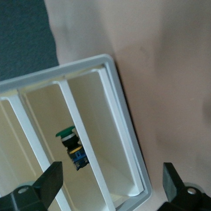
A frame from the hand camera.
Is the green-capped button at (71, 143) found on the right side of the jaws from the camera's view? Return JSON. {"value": false}
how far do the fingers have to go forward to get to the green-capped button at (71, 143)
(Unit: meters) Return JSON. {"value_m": 0.15}
